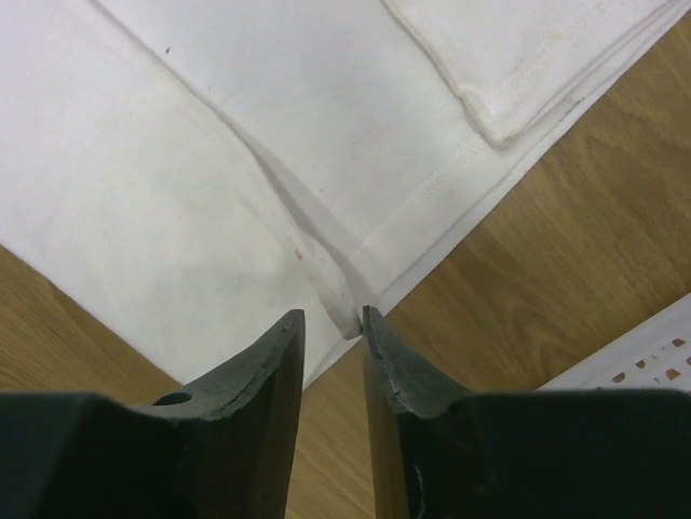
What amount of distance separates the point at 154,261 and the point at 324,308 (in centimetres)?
7.5

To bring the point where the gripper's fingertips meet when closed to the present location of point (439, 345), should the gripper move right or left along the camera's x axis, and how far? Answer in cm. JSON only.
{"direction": "right", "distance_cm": 4.7}

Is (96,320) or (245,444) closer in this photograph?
(245,444)

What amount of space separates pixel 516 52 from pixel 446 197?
0.06 m

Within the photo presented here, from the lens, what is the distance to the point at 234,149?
165mm

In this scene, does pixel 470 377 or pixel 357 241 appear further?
pixel 470 377

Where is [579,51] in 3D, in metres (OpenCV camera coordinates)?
(0.080, -0.073, 0.145)

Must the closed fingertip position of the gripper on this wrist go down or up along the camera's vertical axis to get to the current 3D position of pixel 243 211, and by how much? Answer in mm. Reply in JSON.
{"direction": "up", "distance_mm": 40}

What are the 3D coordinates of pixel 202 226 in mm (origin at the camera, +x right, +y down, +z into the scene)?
(-60, -15, 175)

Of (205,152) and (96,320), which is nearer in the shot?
(205,152)

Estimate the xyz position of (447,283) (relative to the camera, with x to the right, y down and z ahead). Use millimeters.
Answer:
(42, 9, 181)

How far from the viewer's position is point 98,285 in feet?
0.61

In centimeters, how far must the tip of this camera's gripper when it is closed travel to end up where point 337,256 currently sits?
3.5

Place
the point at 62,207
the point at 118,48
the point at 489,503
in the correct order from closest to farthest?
the point at 489,503 → the point at 118,48 → the point at 62,207

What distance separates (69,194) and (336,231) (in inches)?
4.34

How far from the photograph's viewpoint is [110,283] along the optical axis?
0.18m

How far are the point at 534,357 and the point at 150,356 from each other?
176 millimetres

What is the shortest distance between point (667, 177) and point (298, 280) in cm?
15.2

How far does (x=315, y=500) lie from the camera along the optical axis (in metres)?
0.22

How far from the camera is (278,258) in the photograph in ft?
0.58

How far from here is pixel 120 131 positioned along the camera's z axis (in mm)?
164

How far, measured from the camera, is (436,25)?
0.15m

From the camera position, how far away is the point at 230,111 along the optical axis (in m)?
0.16

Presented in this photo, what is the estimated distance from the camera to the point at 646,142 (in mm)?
161

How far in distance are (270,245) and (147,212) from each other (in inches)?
2.05

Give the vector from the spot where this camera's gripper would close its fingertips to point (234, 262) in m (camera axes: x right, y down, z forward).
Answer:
(-0.042, -0.019, 0.030)

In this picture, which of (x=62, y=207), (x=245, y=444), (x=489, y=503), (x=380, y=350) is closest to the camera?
(x=489, y=503)
